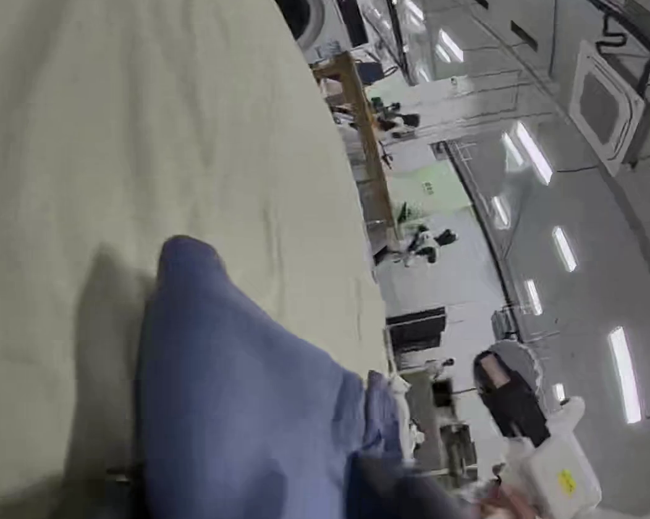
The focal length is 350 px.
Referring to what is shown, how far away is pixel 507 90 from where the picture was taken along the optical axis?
6364 mm

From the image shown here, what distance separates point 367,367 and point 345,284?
146mm

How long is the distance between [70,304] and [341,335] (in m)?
0.355

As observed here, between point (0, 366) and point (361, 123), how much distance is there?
6.608ft

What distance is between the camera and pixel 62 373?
0.070 m

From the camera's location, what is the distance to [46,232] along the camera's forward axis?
74 mm

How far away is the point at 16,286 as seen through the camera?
0.203 feet

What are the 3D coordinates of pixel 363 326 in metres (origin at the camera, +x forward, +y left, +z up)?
(0.595, -0.068, -0.114)

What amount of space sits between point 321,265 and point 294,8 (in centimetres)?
140.8

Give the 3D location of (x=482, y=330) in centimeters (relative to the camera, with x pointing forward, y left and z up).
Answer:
(641.2, -311.1, -128.9)

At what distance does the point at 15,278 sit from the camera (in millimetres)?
62

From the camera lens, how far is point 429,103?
6.655 m

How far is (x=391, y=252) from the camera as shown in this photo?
4689 mm

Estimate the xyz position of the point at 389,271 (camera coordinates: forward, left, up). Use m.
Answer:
(5.552, -1.025, -0.182)

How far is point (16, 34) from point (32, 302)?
0.265ft

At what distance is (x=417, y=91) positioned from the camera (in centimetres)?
679.1

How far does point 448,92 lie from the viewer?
662.0 centimetres

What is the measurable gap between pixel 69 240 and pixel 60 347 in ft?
0.101
